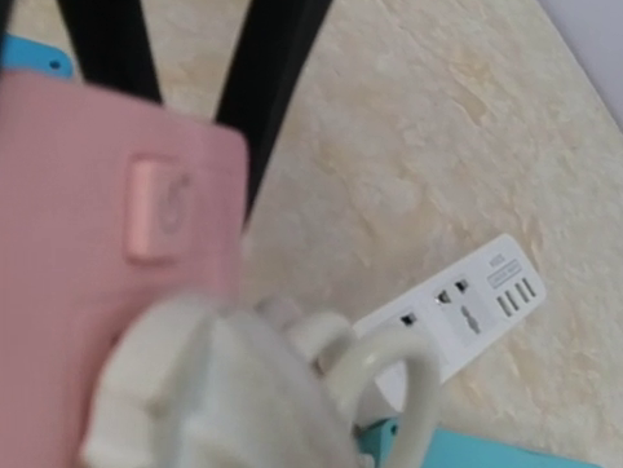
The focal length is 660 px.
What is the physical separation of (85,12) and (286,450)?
94 millimetres

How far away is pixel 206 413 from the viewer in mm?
65

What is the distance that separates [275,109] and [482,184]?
378 mm

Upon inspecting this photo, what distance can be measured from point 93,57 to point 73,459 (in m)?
0.082

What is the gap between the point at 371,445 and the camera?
1.004 ft

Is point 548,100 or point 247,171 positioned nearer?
point 247,171

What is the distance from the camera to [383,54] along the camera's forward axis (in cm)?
47.7

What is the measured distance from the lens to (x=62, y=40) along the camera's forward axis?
359 millimetres

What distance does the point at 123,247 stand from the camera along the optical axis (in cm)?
7.1

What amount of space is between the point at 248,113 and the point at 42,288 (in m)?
0.057

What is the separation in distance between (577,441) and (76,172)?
41.2cm

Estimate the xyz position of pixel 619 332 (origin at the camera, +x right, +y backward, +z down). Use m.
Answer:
(0.229, -0.464, 0.072)

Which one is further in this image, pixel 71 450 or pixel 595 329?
pixel 595 329

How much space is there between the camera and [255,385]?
6.8 cm

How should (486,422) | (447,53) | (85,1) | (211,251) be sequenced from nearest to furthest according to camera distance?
(211,251) < (85,1) < (486,422) < (447,53)

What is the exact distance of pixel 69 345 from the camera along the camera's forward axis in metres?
0.062

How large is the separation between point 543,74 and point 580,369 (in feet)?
0.905

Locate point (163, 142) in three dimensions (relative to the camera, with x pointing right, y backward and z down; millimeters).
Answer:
(-18, -80, -11)

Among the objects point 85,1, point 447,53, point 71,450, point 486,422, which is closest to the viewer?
point 71,450

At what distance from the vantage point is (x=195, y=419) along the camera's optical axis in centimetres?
6.5

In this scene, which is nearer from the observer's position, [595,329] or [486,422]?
[486,422]

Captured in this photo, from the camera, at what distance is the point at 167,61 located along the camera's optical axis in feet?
1.262

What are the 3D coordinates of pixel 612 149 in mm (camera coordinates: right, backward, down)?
(273, -572, -77)
